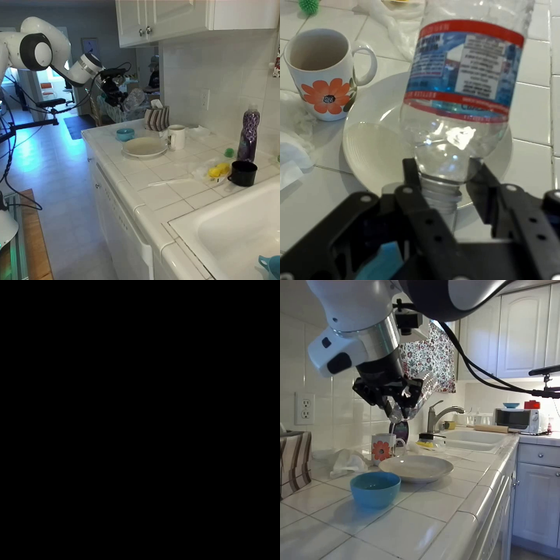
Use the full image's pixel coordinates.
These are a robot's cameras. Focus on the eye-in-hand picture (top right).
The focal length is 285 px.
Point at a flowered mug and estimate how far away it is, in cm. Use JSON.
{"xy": [317, 77], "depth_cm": 33.6}
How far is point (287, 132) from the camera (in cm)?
37.5
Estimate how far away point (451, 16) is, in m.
0.136
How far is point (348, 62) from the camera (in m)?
0.354
